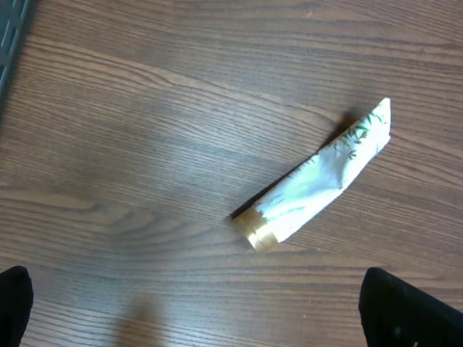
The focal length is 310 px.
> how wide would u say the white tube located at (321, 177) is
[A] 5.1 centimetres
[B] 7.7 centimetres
[A]
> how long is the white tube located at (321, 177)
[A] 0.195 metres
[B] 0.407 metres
[A]
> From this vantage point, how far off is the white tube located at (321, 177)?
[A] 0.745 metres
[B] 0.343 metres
[B]
